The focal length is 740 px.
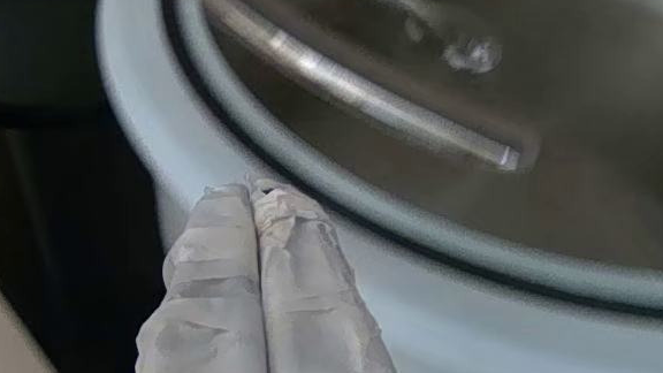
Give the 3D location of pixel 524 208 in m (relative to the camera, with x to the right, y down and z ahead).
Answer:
(0.085, 0.011, 0.355)

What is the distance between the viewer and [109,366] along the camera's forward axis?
0.928 feet

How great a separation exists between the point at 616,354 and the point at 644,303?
0.020 m

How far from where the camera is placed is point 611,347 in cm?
18.4

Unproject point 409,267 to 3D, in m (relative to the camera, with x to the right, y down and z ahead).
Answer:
(0.019, 0.021, 0.193)

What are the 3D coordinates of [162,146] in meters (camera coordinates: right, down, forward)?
(-0.051, -0.012, 0.215)

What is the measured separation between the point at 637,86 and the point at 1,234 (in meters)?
0.318

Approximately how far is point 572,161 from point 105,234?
0.227 metres

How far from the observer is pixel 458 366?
18.5 centimetres

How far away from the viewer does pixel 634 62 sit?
401 mm

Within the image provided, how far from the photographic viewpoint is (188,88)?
0.233 metres

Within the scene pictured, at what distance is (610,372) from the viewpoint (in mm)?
181

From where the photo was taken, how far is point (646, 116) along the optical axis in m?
0.390

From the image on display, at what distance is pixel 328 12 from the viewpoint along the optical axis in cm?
36.8

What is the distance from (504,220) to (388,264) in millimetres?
167

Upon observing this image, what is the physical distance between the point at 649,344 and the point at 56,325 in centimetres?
22.0

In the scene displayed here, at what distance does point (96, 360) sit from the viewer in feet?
0.934
